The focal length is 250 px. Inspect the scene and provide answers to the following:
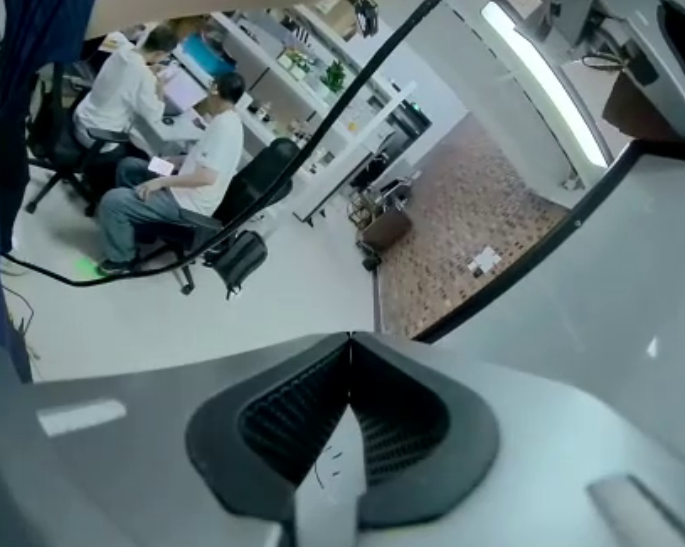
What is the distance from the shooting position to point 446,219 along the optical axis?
3.279 m

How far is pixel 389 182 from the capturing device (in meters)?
4.712

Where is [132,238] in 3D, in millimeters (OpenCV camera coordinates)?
(-1157, -136, 1188)

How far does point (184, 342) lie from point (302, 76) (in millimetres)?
1829

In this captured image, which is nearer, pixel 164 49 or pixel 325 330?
pixel 164 49

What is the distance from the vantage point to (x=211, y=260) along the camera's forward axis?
1.824 m

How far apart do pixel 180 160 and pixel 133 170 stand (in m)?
0.280

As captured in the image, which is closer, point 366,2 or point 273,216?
point 366,2

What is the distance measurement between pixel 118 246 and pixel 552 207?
3.295 m

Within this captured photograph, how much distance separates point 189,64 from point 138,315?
5.412ft

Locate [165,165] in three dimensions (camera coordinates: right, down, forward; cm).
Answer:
(-102.5, -56.3, 121.1)

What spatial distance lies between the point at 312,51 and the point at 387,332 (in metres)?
2.704

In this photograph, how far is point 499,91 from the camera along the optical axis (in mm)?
1567

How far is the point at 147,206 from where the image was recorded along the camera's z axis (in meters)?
1.118

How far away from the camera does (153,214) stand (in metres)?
1.147

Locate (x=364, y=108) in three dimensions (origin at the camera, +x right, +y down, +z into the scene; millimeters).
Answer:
(159, -1215, 1627)

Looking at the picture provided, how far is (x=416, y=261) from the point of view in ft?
10.684

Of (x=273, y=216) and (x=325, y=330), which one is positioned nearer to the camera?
(x=273, y=216)

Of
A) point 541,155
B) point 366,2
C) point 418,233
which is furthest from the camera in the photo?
point 418,233

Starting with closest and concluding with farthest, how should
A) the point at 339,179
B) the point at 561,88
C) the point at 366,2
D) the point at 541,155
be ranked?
the point at 561,88
the point at 366,2
the point at 541,155
the point at 339,179

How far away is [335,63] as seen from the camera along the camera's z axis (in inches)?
52.03

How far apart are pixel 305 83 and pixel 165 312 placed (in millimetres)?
1696

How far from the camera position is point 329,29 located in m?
1.077
